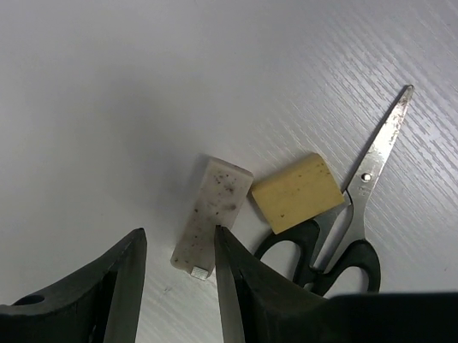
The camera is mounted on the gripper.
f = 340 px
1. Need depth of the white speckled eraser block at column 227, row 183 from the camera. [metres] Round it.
0.15 m
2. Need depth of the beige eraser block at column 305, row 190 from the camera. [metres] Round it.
0.14 m
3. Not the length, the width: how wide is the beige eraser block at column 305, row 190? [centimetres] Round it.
2 cm
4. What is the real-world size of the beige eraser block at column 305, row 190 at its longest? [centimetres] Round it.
3 cm
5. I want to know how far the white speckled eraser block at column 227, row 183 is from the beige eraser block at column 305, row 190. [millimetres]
33 mm
